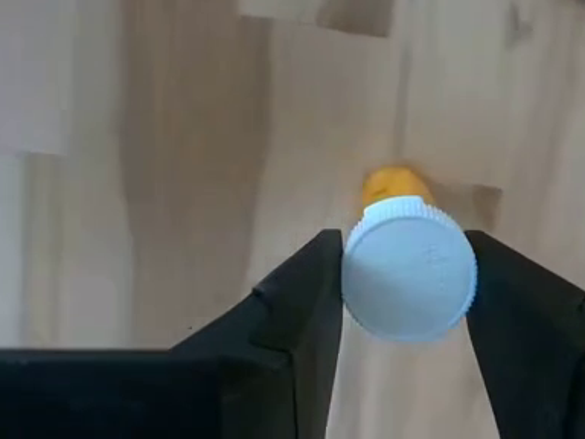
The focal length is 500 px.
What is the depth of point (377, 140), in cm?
15.5
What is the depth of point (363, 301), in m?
0.087
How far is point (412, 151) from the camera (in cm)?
15.6
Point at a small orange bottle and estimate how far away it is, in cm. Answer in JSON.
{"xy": [405, 270], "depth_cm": 8.7}
